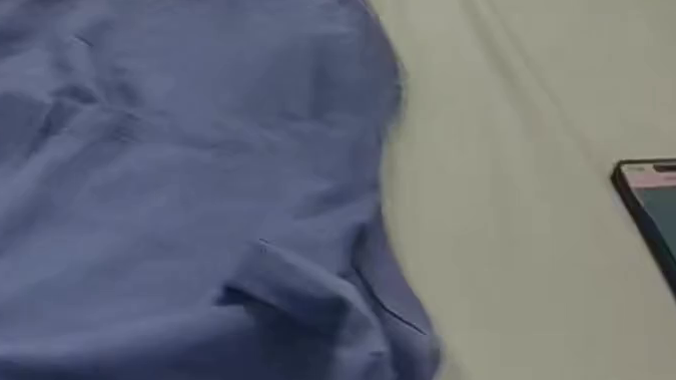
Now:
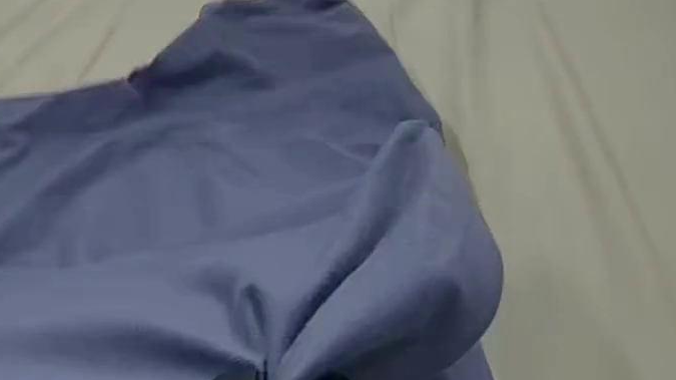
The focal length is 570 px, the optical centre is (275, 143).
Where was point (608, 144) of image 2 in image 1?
[523, 47]
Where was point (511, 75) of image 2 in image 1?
out of view
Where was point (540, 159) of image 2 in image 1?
[458, 54]
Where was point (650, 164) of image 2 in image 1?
[564, 64]
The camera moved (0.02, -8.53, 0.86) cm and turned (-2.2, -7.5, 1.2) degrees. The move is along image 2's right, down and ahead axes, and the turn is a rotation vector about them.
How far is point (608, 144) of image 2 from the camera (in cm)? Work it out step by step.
Same point in image 1: (523, 47)
Lens distortion: too large to triangulate
Depth by eye ≈ 33.3 cm
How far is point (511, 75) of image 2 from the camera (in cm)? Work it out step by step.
Same point in image 1: out of view, so can't triangulate
Depth by eye ≈ 39.6 cm
